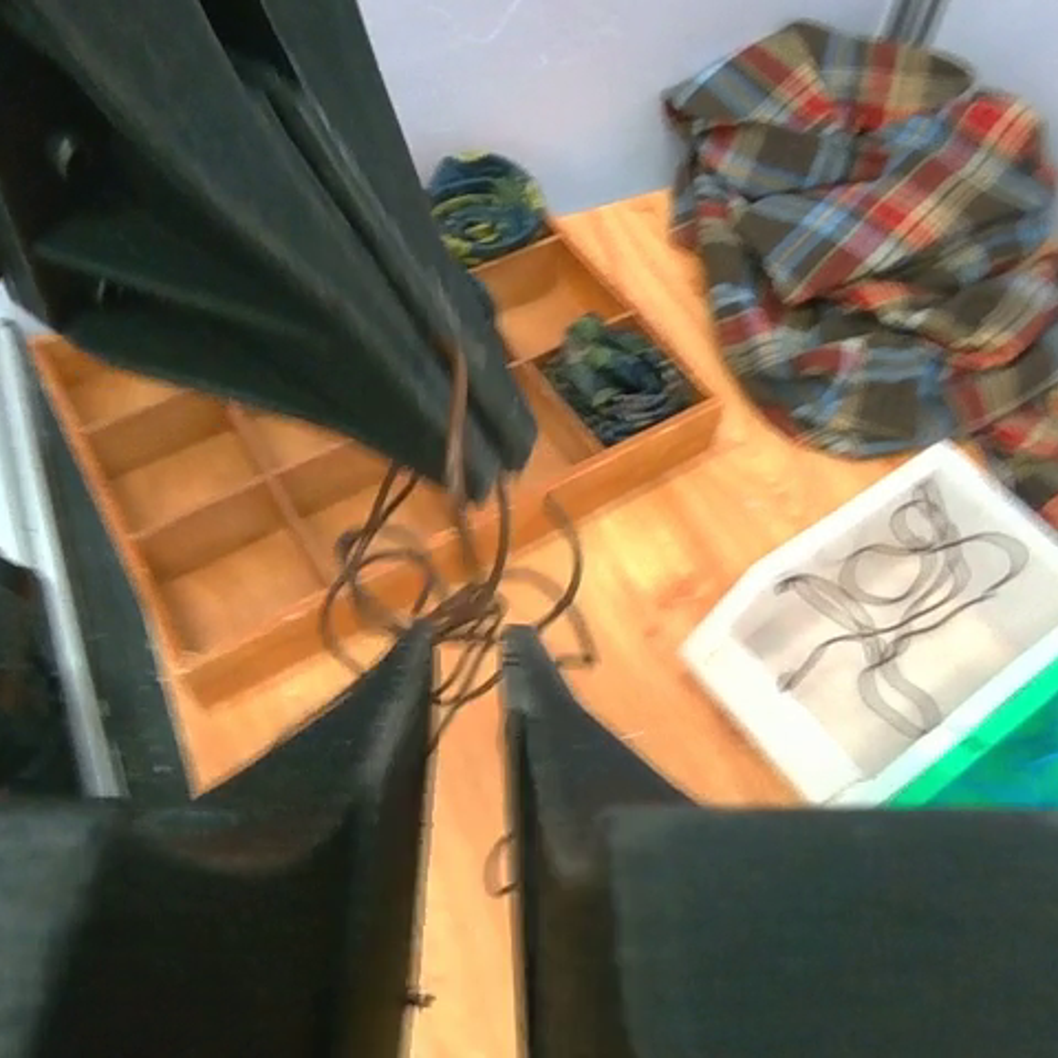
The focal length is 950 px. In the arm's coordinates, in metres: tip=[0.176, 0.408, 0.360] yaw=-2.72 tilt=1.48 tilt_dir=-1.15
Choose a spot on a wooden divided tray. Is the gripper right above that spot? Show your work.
Wooden divided tray: at (230, 490)
Going straight down, the gripper lands at: (469, 999)
Gap right in the picture ≈ -0.141 m
Gap up in the picture ≈ 0.246 m
Picture right, in the arm's axes = (cos(yaw), sin(yaw)) = (cos(-2.72), sin(-2.72)) = (-0.912, -0.409)
Picture up, in the arm's axes = (-sin(yaw), cos(yaw)) = (0.409, -0.912)
Move = gap right * picture right + gap up * picture up = -0.141 * (-0.912, -0.409) + 0.246 * (0.409, -0.912) = (0.229, -0.167) m
Target = tip + move = (0.176, 0.408) + (0.229, -0.167) = (0.405, 0.241) m
Distance to move = sqrt(0.229^2 + (-0.167)^2) = 0.283 m
Lined up (within 0.02 m)? 0.283 >= 0.02, so no
